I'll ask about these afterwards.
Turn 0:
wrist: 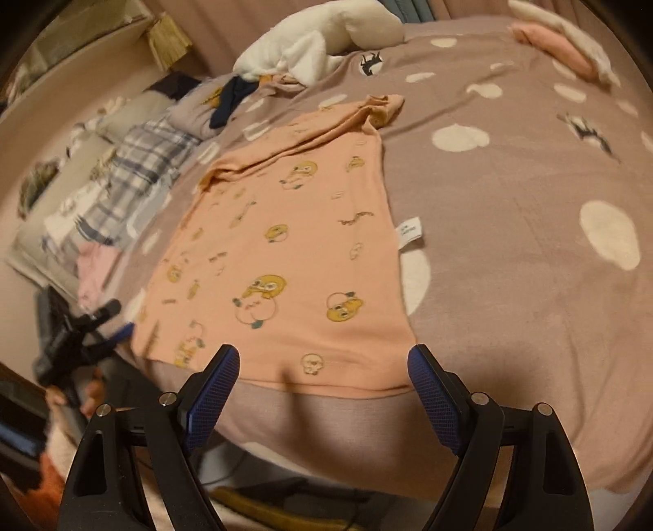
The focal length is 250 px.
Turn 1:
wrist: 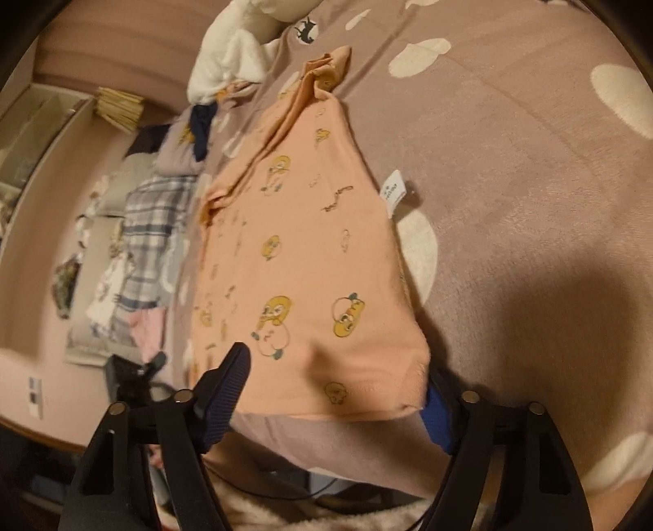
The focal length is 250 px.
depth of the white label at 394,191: 11.4 cm
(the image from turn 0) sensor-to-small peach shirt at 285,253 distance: 20.3 cm
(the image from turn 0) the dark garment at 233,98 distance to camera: 61.4 cm
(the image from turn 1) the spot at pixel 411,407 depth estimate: 9.1 cm
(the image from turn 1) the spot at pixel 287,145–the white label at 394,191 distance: 17.7 cm
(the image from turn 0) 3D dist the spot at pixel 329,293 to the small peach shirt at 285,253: 6.0 cm
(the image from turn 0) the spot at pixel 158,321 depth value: 24.7 cm
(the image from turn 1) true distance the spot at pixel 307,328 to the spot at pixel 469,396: 10.1 cm
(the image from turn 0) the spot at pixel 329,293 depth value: 16.5 cm
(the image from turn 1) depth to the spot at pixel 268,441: 16.5 cm
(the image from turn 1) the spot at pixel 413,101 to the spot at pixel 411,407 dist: 17.9 cm
